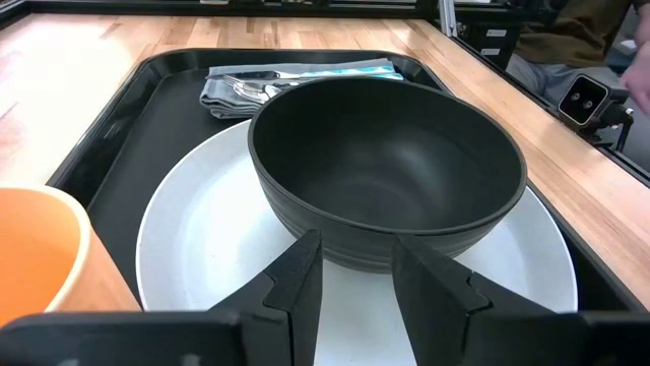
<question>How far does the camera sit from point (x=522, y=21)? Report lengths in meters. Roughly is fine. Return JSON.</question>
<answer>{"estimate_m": 0.69}</answer>
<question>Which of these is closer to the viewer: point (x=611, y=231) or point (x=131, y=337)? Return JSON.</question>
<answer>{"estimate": "point (x=131, y=337)"}</answer>
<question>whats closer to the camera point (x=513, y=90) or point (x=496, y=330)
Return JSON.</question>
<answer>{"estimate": "point (x=496, y=330)"}</answer>
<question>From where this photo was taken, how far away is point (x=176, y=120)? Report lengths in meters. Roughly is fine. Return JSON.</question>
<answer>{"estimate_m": 0.34}</answer>
